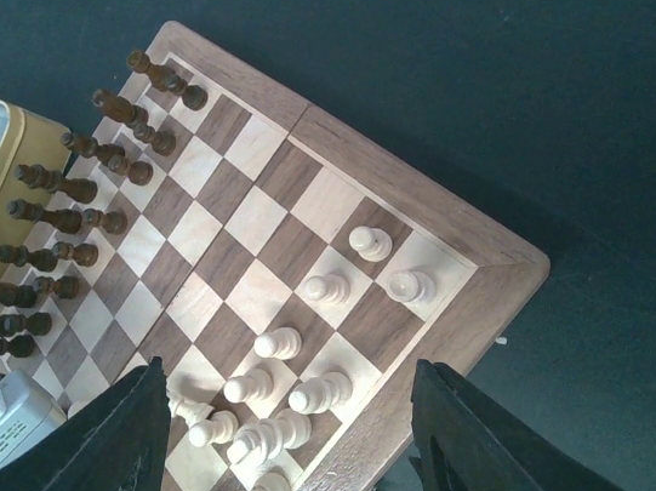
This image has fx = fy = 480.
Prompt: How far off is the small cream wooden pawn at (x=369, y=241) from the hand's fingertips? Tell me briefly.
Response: It measures 11.8 centimetres.

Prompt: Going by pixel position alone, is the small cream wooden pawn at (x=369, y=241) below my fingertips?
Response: No.

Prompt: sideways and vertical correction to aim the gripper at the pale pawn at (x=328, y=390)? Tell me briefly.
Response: Shift 1.8 centimetres to the right and 8.1 centimetres down.

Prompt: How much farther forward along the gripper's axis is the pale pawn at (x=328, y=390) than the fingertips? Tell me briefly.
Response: Looks like 8.0 centimetres.

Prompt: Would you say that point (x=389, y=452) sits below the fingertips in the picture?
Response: Yes.

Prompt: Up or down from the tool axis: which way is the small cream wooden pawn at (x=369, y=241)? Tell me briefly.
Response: Shift down.

